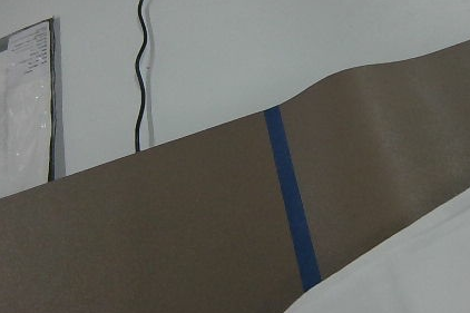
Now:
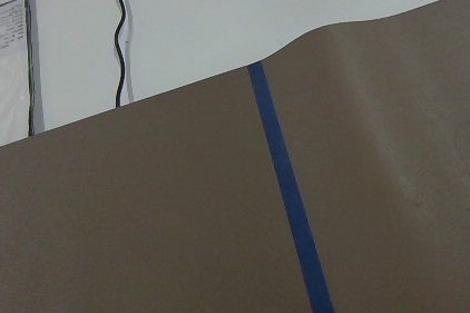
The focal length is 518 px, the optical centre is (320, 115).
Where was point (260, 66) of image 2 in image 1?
[277, 111]
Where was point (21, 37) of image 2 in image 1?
[45, 62]
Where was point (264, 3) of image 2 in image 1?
[288, 27]
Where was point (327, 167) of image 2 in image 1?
[346, 233]
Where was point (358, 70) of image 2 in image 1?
[381, 120]
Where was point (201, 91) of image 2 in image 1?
[213, 140]
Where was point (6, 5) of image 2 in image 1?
[30, 28]
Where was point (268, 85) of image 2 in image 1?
[285, 134]
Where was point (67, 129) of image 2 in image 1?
[76, 178]
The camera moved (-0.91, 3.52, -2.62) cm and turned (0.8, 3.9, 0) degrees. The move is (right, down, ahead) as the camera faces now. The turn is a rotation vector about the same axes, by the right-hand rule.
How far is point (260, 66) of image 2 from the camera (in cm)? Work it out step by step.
In image 1: (277, 111)
Lens distortion: small
Without the rotation = (277, 111) rotated by (-0.8, -3.9, 0) degrees = (241, 118)
Parallax in y = 118 - 66 = 52 px
Pixels from centre = 118 - 115 = 3 px
Depth = (focal length · move down - pixels from centre · move ahead) / parallax = (518 · 3.52 - 3 · (-2.62)) / 52 = (1823.36 - (-7.86)) / 52 = 1831.22 / 52 = 35.2 cm
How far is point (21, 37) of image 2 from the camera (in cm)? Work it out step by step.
In image 1: (45, 62)
Lens distortion: small
Without the rotation = (45, 62) rotated by (-0.8, -3.9, 0) degrees = (-2, 67)
Parallax in y = 67 - 37 = 30 px
Pixels from centre = 67 - 115 = -48 px
Depth = (focal length · move down - pixels from centre · move ahead) / parallax = (518 · 3.52 - (-48) · (-2.62)) / 30 = (1823.36 - 125.76) / 30 = 1697.6 / 30 = 56.6 cm
